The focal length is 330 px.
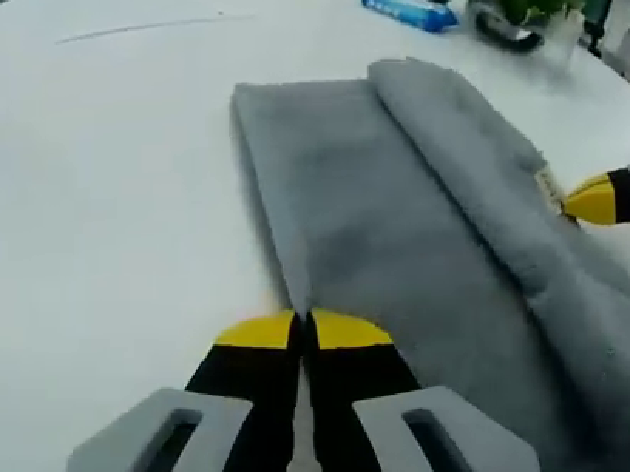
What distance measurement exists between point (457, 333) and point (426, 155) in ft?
0.38

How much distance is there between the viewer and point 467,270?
0.499 feet

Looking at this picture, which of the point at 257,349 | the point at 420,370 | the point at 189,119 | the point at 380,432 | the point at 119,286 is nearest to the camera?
the point at 380,432

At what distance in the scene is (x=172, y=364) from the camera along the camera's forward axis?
0.12 metres

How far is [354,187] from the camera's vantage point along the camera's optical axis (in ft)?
0.57

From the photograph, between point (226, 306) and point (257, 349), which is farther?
point (226, 306)

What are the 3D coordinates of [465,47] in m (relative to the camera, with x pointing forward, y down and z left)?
(0.434, -0.297, -0.257)

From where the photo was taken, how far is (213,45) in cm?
30.0

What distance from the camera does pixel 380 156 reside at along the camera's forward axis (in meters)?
0.19

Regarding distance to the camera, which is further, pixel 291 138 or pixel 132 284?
pixel 291 138

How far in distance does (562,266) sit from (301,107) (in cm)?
19.4

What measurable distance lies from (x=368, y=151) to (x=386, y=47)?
10.22 inches

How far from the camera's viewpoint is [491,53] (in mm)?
451

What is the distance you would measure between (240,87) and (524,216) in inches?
8.58

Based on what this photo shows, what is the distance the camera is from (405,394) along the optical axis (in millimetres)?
70

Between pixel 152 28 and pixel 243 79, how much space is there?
19.5cm

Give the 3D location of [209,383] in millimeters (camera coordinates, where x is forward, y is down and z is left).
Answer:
(75, 39, 26)

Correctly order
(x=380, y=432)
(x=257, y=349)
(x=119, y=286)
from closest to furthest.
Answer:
1. (x=380, y=432)
2. (x=257, y=349)
3. (x=119, y=286)

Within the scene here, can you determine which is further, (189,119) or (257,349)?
(189,119)

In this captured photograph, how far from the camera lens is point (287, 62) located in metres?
0.29

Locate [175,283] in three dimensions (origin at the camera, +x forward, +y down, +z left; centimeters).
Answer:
(14.7, 2.5, 6.6)

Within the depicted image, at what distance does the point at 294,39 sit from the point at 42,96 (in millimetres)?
291

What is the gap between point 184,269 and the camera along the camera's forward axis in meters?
0.15
